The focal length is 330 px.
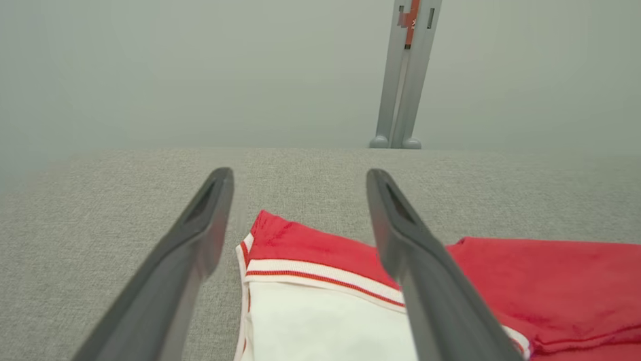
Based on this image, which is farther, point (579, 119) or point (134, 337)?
point (579, 119)

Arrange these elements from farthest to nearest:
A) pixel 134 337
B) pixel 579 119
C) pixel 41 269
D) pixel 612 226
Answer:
pixel 579 119, pixel 612 226, pixel 41 269, pixel 134 337

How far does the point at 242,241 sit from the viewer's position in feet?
0.86

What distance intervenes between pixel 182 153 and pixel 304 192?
169 mm

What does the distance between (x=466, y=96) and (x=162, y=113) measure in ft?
2.07

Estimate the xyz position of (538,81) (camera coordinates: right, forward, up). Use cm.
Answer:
(42.7, 67.1, 19.4)

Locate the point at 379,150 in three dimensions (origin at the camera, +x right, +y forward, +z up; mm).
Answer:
(72, 413, 37)

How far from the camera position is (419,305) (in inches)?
2.85

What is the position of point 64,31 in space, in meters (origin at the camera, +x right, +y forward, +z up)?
(-0.491, 0.570, 0.286)

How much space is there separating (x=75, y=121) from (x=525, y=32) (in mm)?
928

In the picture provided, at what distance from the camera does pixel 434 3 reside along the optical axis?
0.58m

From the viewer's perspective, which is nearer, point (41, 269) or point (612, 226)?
point (41, 269)

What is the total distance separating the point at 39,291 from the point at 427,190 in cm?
33.2

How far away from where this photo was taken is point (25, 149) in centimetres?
70.2

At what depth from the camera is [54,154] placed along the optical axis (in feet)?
2.34

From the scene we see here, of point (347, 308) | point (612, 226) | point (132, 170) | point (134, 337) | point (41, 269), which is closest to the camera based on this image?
point (134, 337)

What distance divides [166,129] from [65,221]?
46.2cm

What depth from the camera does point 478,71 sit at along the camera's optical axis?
0.66 metres

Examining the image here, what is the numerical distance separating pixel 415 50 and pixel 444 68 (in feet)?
0.22

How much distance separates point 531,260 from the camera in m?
0.24

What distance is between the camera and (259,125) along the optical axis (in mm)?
706

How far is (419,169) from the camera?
375mm

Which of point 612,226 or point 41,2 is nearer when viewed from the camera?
point 612,226
